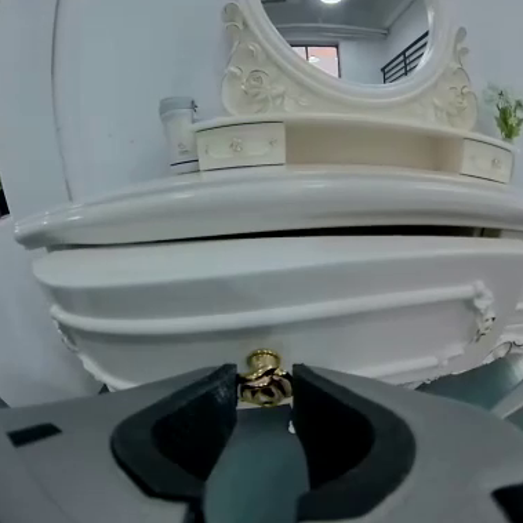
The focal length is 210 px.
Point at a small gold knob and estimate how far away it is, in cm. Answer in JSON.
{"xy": [261, 382], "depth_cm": 8.6}
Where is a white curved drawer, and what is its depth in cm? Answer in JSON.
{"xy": [289, 297], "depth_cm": 9.3}
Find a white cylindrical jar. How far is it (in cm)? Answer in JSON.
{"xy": [180, 131], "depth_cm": 40.4}
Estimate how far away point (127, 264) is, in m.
0.10
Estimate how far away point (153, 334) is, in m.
0.10
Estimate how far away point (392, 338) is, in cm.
10.5
